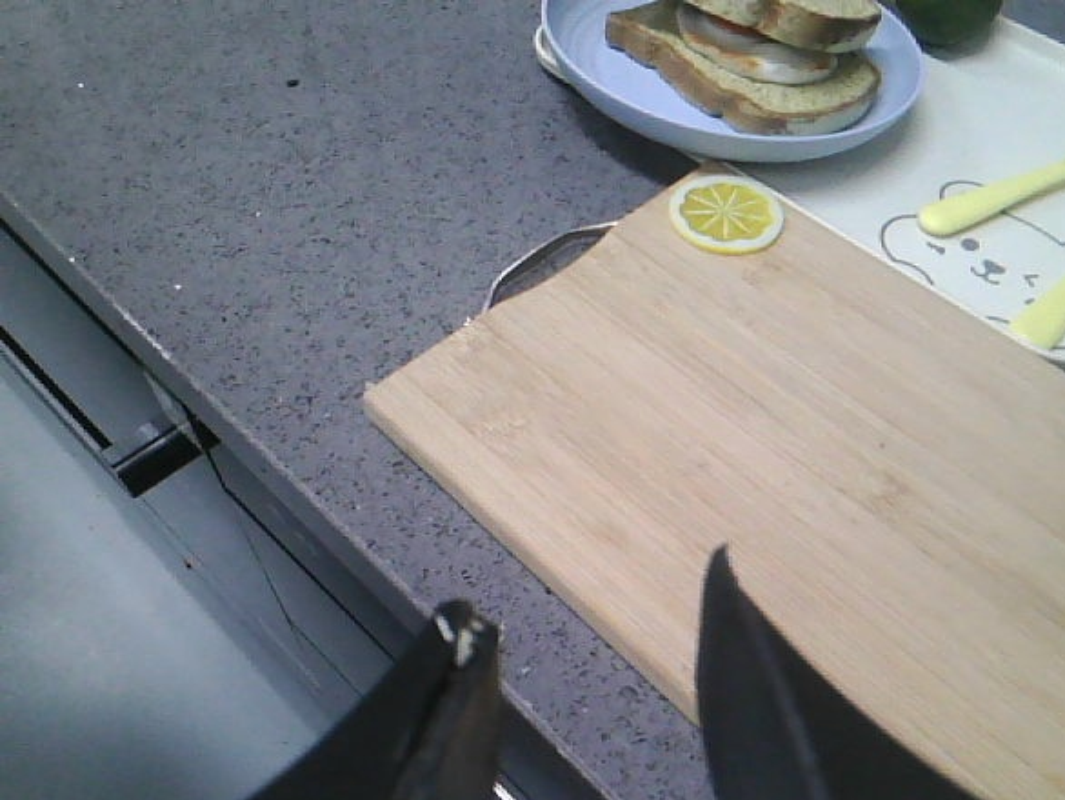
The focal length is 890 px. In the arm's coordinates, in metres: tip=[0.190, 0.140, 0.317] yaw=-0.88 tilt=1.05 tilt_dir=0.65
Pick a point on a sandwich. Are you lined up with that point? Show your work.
Sandwich: pixel (766, 64)
Going straight down, the gripper lands: below the image
Gap right in the image ≈ 0.110 m
Gap up in the image ≈ 0.410 m
Image right, in the arm's axes = (cos(yaw), sin(yaw)) = (cos(-0.88), sin(-0.88)) = (0.637, -0.771)
Image up, in the arm's axes = (-sin(yaw), cos(yaw)) = (0.771, 0.637)
Move = gap right · image right + gap up · image up = 0.110 · (0.637, -0.771) + 0.410 · (0.771, 0.637) = (0.386, 0.176) m
Goal = tip + move = (0.190, 0.140) + (0.386, 0.176) = (0.576, 0.316) m
Distance to move = √(0.386² + 0.176²) = 0.424 m
Lined up (within 0.02 m)? 0.424 ≥ 0.02, so no
